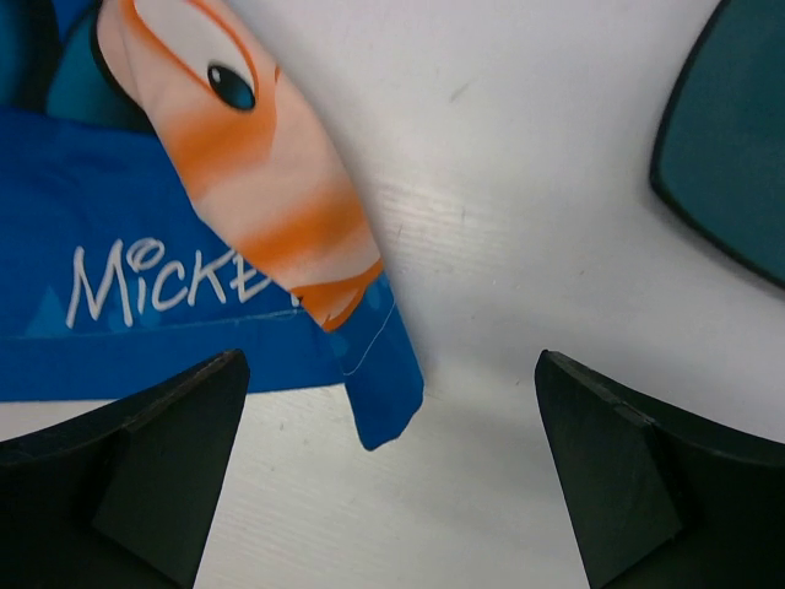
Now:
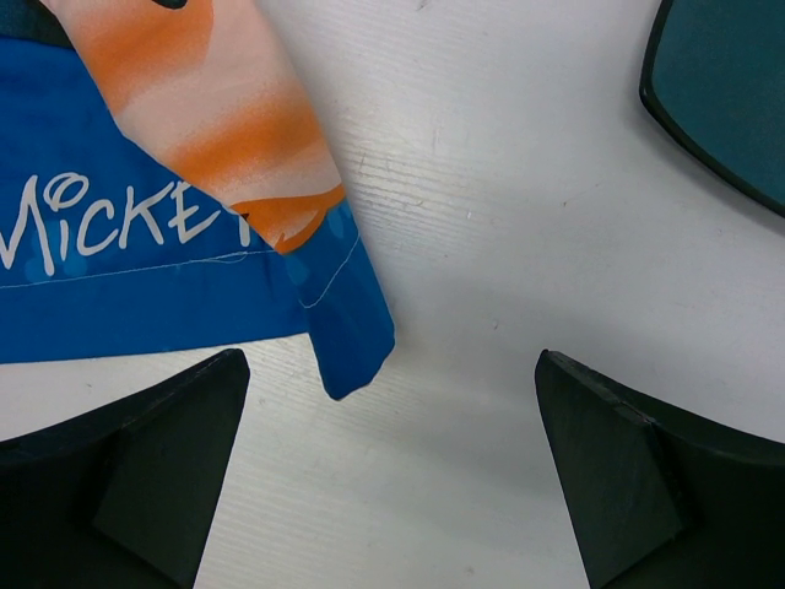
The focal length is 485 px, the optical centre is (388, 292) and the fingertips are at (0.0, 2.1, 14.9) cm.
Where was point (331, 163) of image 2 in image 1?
[371, 242]
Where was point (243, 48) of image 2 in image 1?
[300, 149]
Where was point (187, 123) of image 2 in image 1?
[252, 213]
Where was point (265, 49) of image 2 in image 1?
[319, 150]
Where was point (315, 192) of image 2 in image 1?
[357, 272]
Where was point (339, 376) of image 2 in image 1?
[372, 429]
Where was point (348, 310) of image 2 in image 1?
[384, 368]
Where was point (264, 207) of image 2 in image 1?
[315, 292]
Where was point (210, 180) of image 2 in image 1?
[272, 267]
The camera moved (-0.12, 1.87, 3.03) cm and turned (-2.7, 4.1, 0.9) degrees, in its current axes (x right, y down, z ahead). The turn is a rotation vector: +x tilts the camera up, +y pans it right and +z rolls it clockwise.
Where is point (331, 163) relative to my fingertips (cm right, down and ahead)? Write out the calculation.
Same point in image 1: (371, 242)
Lens distortion: small
Without the rotation = (371, 242) rotated by (2.7, -4.1, -0.9) degrees = (335, 219)
Parallax in y = 219 - 163 = 56 px
Pixels from centre = 219 - 292 = -73 px
Depth = (focal length * move down - pixels from centre * move ahead) / parallax = (485 * 1.87 - (-73) * 3.03) / 56 = (906.95 - (-221.19)) / 56 = 1128.14 / 56 = 20.1 cm
Right of the camera = (x - centre x) * depth / focal length = (331 - 388) * 20.1 / 485 = -2.4 cm
Down from the camera = (y - centre y) * depth / focal length = (163 - 292) * 20.1 / 485 = -5.3 cm
Offset = (right, down, depth) - fingertips = (-2.4, -5.3, 20.1) - (0.0, 2.1, 14.9) = (-2.4, -7.4, 5.2) cm
If I closed now, would that point be between the fingertips? no
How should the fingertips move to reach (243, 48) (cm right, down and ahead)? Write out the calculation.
Same point in image 1: (300, 149)
Lens distortion: small
Without the rotation = (300, 149) rotated by (2.7, -4.1, -0.9) degrees = (259, 123)
Parallax in y = 123 - 48 = 75 px
Pixels from centre = 123 - 292 = -169 px
Depth = (focal length * move down - pixels from centre * move ahead) / parallax = (485 * 1.87 - (-169) * 3.03) / 75 = (906.95 - (-512.07)) / 75 = 1419.02 / 75 = 18.9 cm
Right of the camera = (x - centre x) * depth / focal length = (243 - 388) * 18.9 / 485 = -5.7 cm
Down from the camera = (y - centre y) * depth / focal length = (48 - 292) * 18.9 / 485 = -9.5 cm
Offset = (right, down, depth) - fingertips = (-5.7, -9.5, 18.9) - (0.0, 2.1, 14.9) = (-5.7, -11.6, 4.0) cm
If I closed now, would that point be between the fingertips? no
